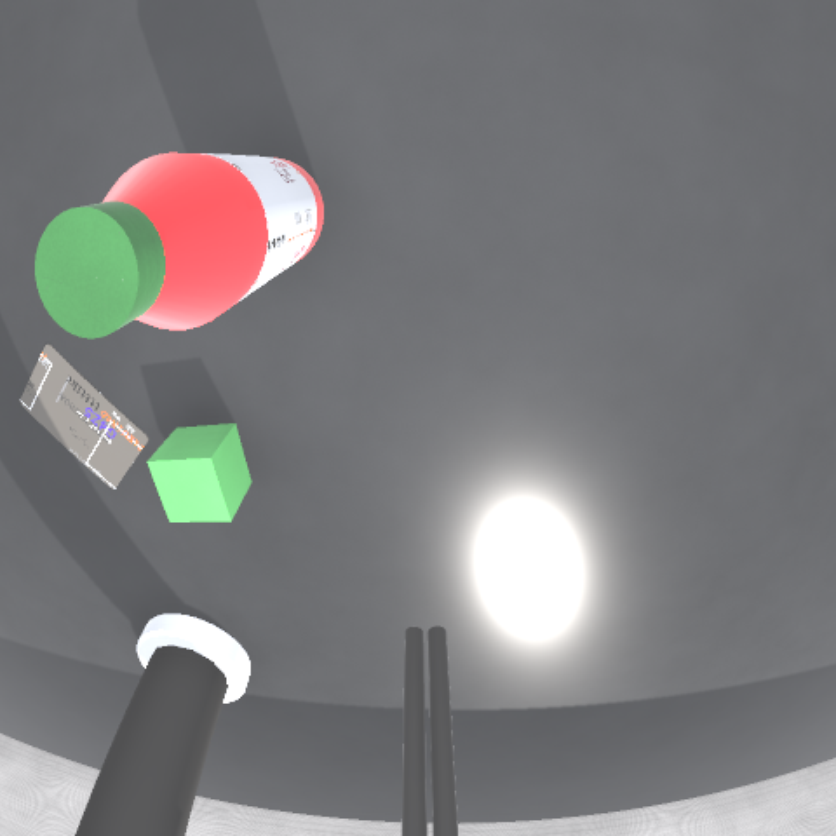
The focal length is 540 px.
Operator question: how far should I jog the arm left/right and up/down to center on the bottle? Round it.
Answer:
6 centimeters left and 7 centimeters up.
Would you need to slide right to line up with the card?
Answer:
Nope.
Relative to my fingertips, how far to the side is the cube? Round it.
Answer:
11 centimeters left.
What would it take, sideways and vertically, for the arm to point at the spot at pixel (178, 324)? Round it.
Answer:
7 centimeters left and 4 centimeters up.
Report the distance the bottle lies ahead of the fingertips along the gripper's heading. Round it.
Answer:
Roughly 5 centimeters.
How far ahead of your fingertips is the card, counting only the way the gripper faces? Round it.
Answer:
Roughly 18 centimeters.
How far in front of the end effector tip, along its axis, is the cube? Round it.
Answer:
Roughly 14 centimeters.
